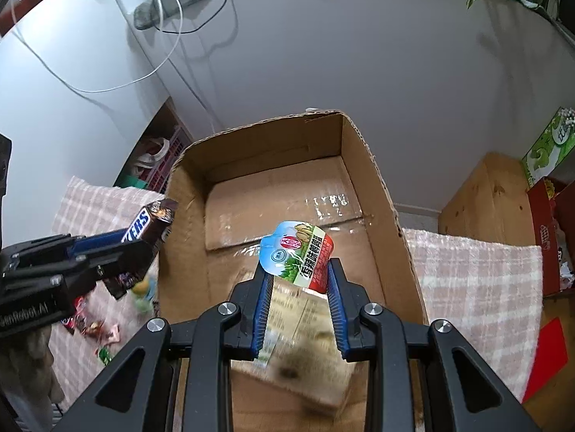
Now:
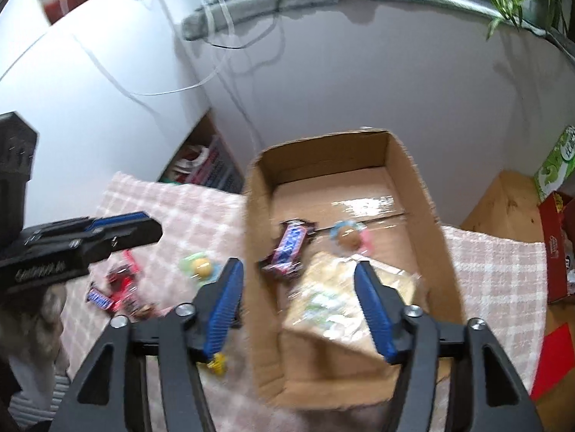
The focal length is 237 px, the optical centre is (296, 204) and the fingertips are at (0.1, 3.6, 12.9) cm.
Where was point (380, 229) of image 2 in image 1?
[333, 237]
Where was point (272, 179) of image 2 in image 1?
[204, 179]
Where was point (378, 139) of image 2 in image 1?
[330, 123]
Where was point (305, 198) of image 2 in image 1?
[245, 200]
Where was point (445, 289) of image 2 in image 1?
[409, 310]
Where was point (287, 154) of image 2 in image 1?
[217, 148]
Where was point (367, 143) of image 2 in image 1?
[315, 128]
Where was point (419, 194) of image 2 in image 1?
[378, 192]
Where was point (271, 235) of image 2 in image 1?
[205, 246]
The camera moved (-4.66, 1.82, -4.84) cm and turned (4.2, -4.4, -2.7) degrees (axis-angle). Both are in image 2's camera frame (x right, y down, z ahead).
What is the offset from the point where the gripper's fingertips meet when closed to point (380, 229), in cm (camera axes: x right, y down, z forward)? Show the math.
Same point in image 1: (333, 237)
Lens distortion: too large to triangulate
Depth by eye ~ 25.1 cm
Right of the camera ~ 9.3 cm
Down from the camera ~ 2.8 cm
From the fingertips = (right, down, depth) - fingertips = (9.3, 2.8, 25.1) - (0.1, 3.6, 12.9) = (9.2, -0.8, 12.2) cm
Between the fingers? no
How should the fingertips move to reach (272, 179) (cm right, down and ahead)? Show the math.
Same point in image 1: (204, 179)
Lens distortion: too large to triangulate
Depth by eye ~ 29.9 cm
Right of the camera = (x - centre x) * depth / focal length = (272 - 296) * 29.9 / 237 = -3.0 cm
Down from the camera = (y - centre y) * depth / focal length = (179 - 204) * 29.9 / 237 = -3.2 cm
From the fingertips = (right, down, depth) - fingertips = (-3.0, -3.2, 29.9) - (0.1, 3.6, 12.9) = (-3.1, -6.8, 17.0) cm
Between the fingers? no
